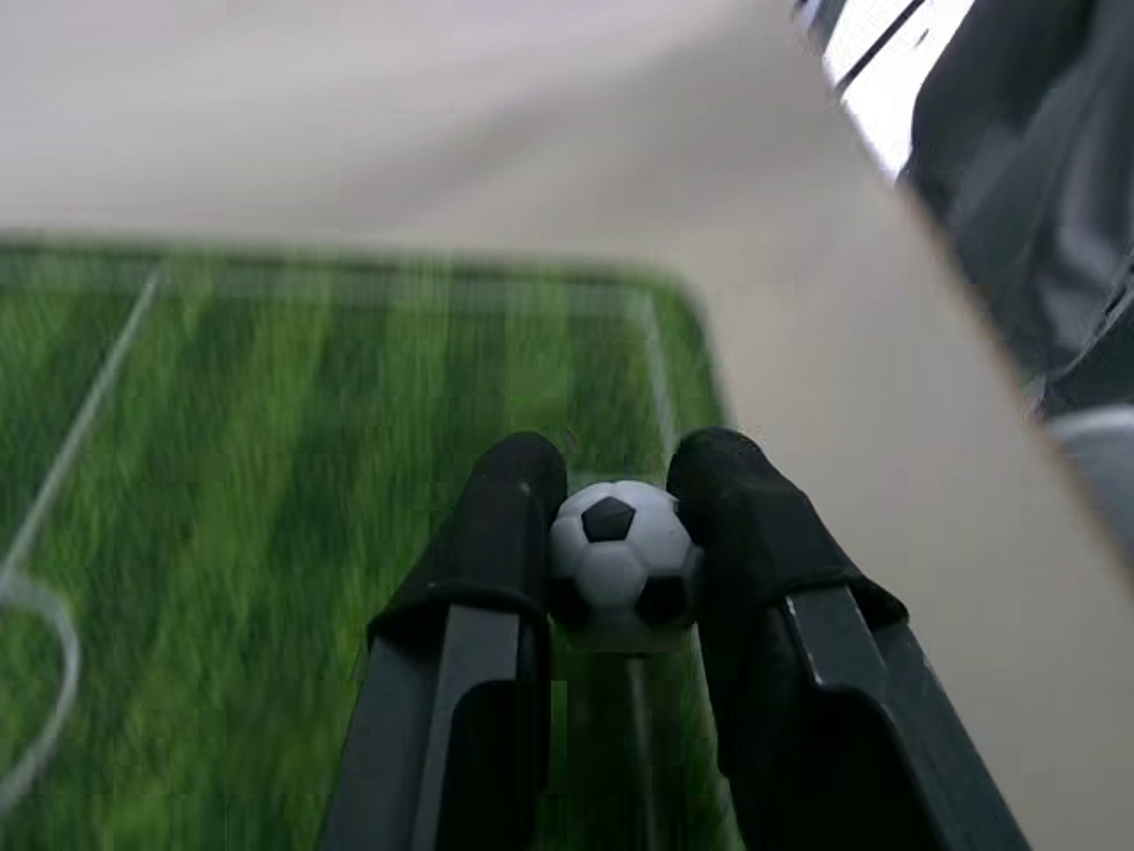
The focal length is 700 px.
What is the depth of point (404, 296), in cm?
17.0
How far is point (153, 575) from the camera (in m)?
0.123
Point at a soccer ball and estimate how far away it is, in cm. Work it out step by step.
Location: (624, 554)
Endpoints: (620, 651), (629, 481)
Size in the image = √((629 - 620)² + (651 - 481)²) = 170 px
Real size ≈ 2.1 cm
Depth = focal length × real size / size in the image = 700 × 2.1 / 170 = 8.6 cm
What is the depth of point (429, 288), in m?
0.173
